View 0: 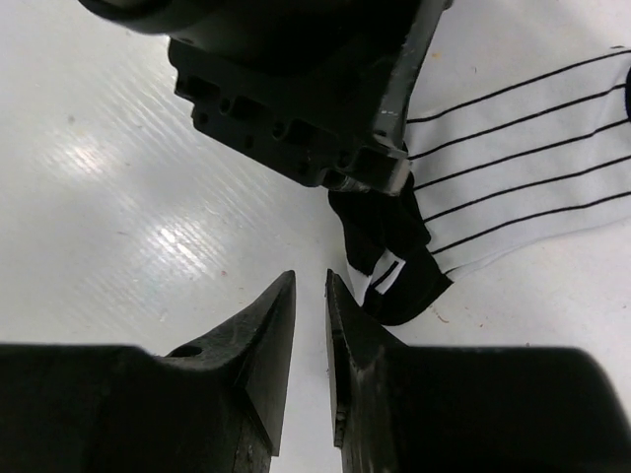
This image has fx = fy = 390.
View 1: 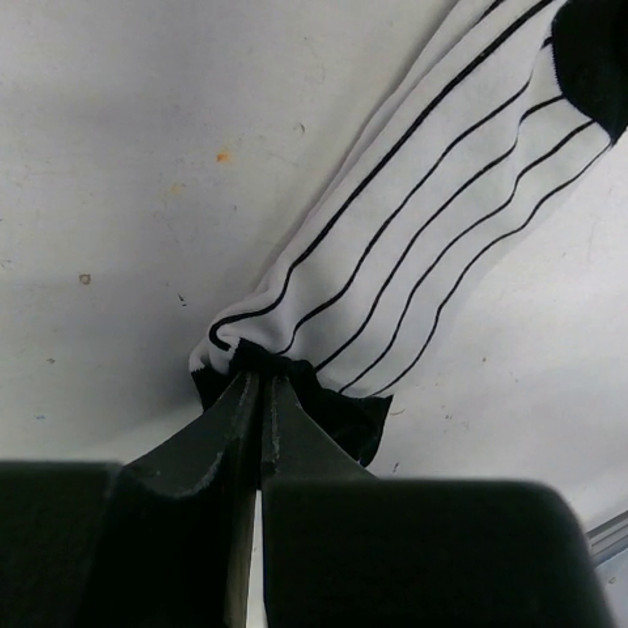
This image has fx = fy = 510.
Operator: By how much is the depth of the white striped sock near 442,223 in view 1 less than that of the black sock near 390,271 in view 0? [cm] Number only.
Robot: 2.5
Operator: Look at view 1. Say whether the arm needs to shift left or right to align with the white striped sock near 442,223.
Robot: right
